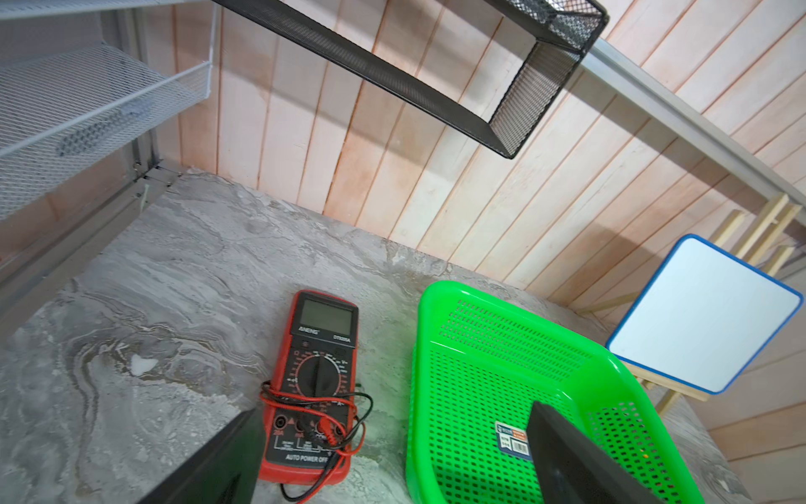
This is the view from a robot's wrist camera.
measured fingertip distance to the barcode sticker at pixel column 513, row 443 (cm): 36.0
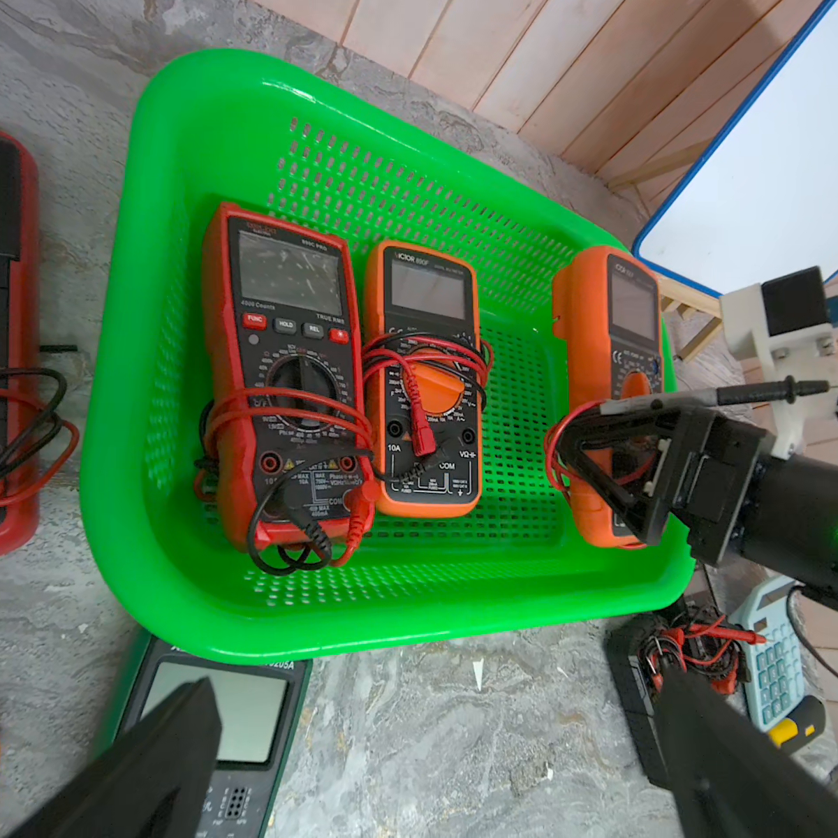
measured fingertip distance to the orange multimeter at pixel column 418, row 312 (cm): 24.4
